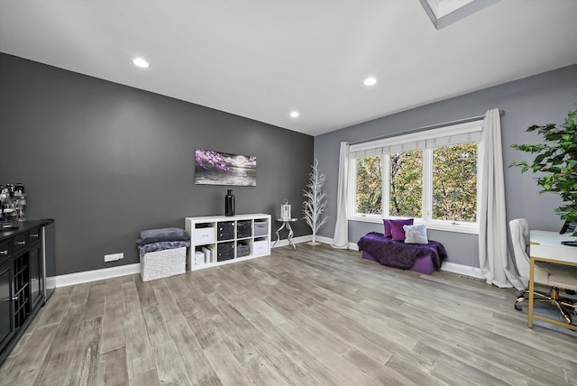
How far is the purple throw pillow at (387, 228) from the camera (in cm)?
395.3
